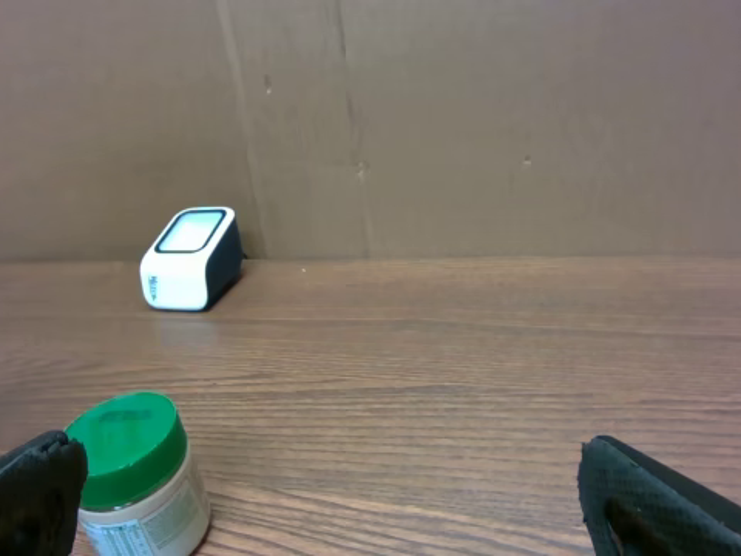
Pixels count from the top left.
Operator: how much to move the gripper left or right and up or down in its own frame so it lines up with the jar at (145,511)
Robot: Left: 10.3 centimetres, down: 14.9 centimetres
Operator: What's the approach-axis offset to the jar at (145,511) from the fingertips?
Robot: Approx. 11.3 centimetres
